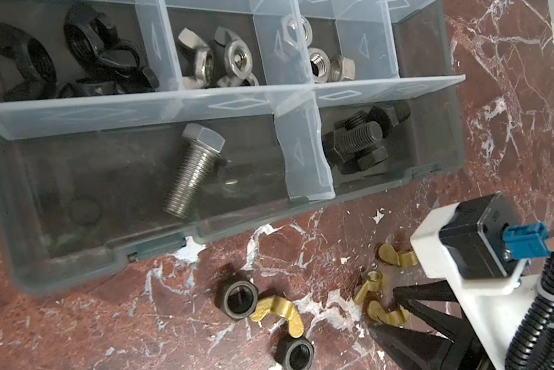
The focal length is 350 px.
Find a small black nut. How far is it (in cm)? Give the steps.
Pixel: (295, 350)
Opposite edges: (281, 340), (309, 368)
Span in pixels = sqrt((309 - 281)^2 + (368 - 340)^2) = 40 px
Actual span: about 2.8 cm
Distance = focal length * actual span / span in pixels = 350 * 2.8 / 40 = 24.5 cm
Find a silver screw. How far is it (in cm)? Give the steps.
Pixel: (206, 143)
Opposite edges: (169, 212), (208, 128)
Span in pixels = sqrt((208 - 169)^2 + (212 - 128)^2) = 93 px
Actual span: about 4.9 cm
Distance = focal length * actual span / span in pixels = 350 * 4.9 / 93 = 18.4 cm
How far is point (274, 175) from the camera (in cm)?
24.6
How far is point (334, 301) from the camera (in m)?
0.274
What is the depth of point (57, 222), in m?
0.177
